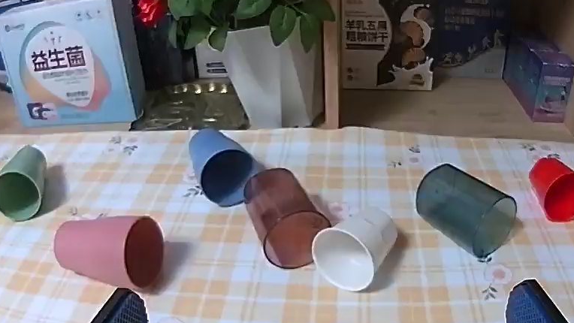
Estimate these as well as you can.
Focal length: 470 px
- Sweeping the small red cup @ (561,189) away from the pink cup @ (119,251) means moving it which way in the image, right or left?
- Right.
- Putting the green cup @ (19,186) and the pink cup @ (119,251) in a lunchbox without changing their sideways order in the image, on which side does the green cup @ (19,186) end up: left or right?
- Left.
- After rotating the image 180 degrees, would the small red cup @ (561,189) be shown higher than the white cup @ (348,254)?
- No.
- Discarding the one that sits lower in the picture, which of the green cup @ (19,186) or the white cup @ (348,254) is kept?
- The green cup.
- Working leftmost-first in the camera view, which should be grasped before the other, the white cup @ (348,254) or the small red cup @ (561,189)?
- The white cup.
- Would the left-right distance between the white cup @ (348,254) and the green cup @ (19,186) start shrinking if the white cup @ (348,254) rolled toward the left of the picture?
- Yes.
